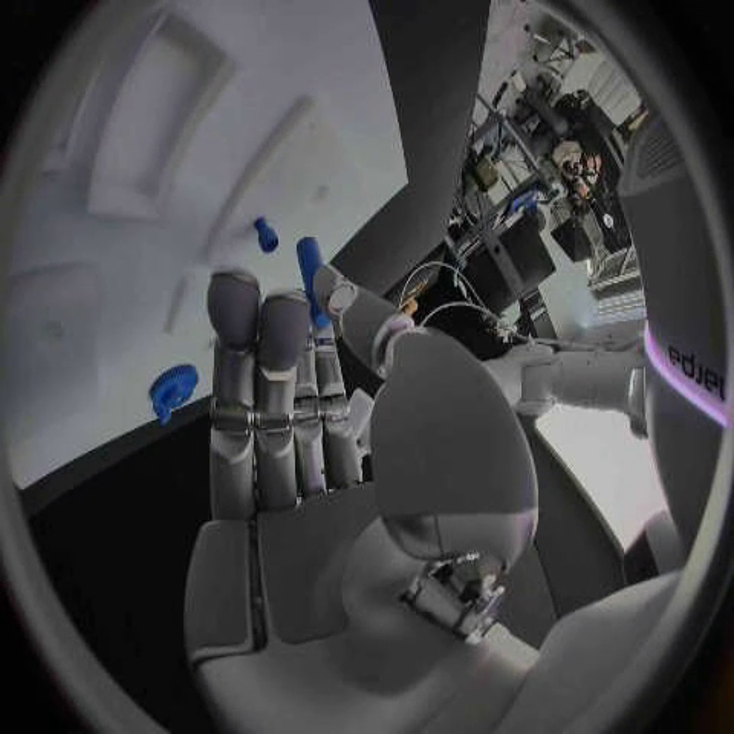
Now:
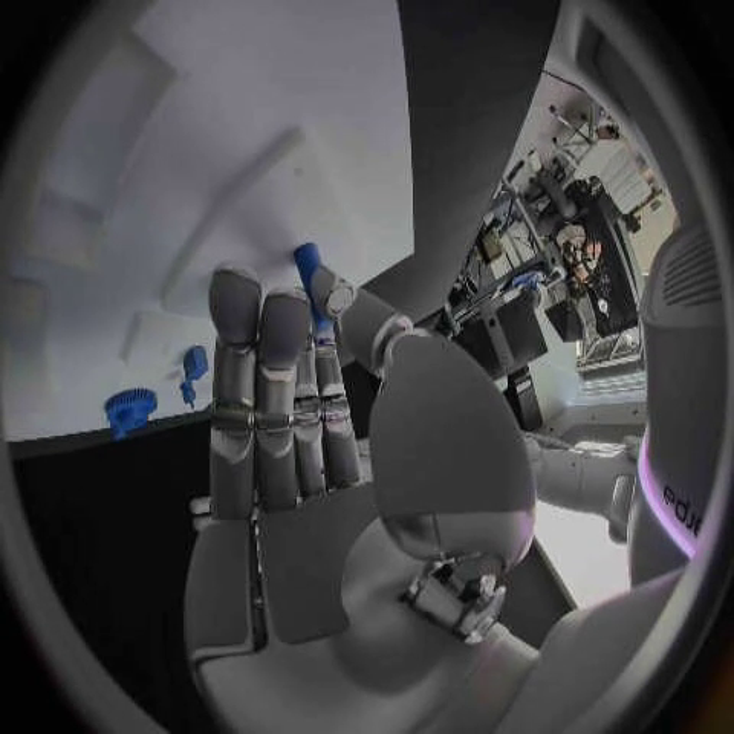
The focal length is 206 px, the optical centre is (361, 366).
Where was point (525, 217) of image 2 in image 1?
[517, 140]
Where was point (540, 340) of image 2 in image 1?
[548, 261]
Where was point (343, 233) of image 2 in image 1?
[348, 176]
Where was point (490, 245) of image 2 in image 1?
[484, 173]
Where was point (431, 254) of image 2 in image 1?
[426, 184]
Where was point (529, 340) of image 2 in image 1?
[537, 262]
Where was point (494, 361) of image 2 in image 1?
[503, 287]
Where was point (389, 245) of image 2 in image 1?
[387, 181]
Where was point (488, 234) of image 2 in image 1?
[481, 162]
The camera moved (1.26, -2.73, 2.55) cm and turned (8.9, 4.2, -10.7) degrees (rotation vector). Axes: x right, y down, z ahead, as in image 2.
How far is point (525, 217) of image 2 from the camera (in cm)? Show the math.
Same point in image 1: (517, 140)
Lens distortion: too large to triangulate
Depth by eye ≈ 80.2 cm
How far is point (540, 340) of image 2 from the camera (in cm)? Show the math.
Same point in image 1: (548, 261)
Lens distortion: too large to triangulate
Depth by eye ≈ 87.8 cm
